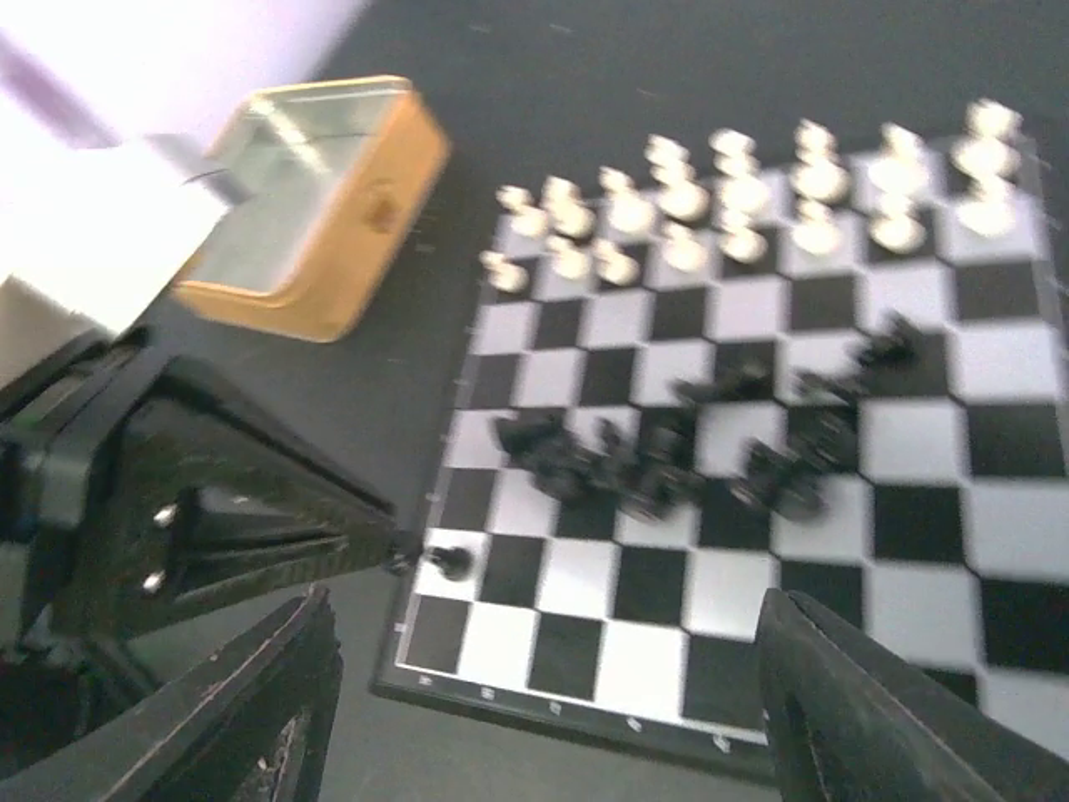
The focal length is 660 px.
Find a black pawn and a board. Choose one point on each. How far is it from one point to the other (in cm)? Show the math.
Black pawn: at (455, 560), depth ≈ 29.6 cm
Board: at (598, 625), depth ≈ 26.3 cm
Difference in the image plane ≈ 6.4 cm
Depth difference = 29.6 − 26.3 = 3.3 cm
Distance = √(difference in the image plane² + depth difference²) = √(6.4² + 3.3²) = 7.2 cm
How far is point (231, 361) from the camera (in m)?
0.479
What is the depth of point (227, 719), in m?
0.064
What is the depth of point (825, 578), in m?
0.236
